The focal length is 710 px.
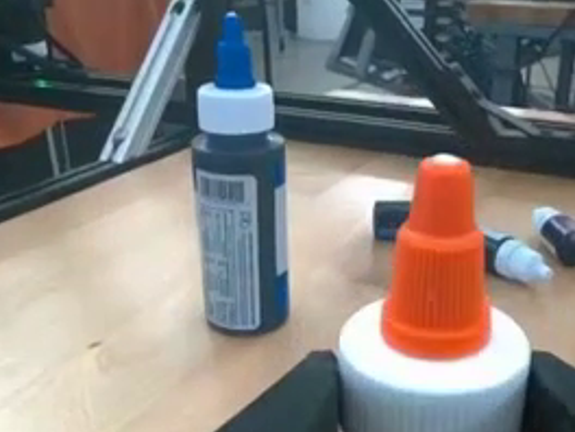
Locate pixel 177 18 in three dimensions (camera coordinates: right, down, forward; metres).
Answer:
(-0.077, -0.141, 0.539)

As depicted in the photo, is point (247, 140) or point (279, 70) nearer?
point (247, 140)

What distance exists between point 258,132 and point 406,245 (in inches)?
6.73

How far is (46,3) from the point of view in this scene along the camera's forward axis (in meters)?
0.696

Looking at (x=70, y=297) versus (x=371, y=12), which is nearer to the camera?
(x=70, y=297)

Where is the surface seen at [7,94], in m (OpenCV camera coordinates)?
(-0.258, -0.111, 0.709)

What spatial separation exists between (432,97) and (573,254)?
0.690ft

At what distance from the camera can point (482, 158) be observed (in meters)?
0.490

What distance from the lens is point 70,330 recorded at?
0.296m

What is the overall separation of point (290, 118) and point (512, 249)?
28.5 cm

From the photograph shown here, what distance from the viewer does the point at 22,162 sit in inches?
99.88

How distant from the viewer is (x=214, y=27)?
1.818 feet

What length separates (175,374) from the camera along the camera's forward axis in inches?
10.26

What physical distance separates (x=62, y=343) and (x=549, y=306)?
0.202 meters

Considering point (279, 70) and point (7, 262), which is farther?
point (279, 70)

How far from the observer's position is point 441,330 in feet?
0.301

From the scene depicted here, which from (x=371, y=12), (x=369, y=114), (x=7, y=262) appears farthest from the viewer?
(x=369, y=114)

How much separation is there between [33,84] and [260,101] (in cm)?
49.2

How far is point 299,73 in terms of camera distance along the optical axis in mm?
648

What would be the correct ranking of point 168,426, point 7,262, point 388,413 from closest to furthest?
point 388,413
point 168,426
point 7,262

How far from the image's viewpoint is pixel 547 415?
0.290 feet

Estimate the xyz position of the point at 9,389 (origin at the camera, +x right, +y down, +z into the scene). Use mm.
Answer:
(-96, 61, 257)

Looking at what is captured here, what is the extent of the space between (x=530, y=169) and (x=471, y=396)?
415 millimetres
